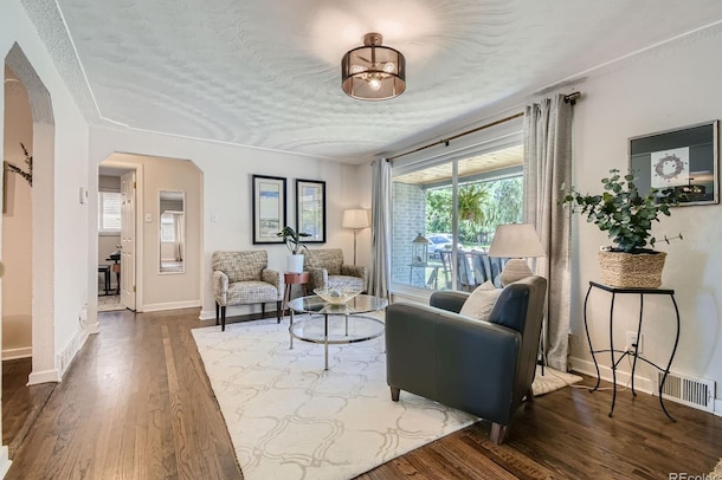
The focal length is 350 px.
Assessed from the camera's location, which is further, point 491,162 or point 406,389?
point 491,162

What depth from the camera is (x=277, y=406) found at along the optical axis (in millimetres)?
2230

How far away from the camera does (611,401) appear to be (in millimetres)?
2304

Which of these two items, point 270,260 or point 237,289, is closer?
point 237,289

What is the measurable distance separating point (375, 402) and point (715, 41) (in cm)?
313

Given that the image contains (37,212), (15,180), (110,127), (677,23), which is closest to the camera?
(677,23)

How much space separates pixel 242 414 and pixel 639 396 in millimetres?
2657

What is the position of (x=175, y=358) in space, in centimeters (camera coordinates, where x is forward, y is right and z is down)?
(313, -165, 106)

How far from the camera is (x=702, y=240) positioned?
2.19 metres

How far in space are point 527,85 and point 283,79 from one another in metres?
2.02

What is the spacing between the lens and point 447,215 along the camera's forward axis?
4345 mm

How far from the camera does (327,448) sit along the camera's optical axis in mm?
1781

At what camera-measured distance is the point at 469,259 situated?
4.04 m

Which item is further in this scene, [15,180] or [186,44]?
[15,180]

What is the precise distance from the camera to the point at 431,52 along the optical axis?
235 cm

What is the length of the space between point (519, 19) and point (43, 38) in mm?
2915

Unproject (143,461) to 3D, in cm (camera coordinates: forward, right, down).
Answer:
(170, -105, 107)

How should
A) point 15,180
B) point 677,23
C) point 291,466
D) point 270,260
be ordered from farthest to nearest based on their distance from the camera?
point 270,260 → point 15,180 → point 677,23 → point 291,466

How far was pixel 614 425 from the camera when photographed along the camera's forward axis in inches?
79.0

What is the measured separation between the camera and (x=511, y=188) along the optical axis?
3.57m

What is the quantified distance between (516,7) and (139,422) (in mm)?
3196

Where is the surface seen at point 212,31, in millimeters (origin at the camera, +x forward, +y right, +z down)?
(2134, -913, -1288)

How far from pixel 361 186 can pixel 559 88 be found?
341 cm
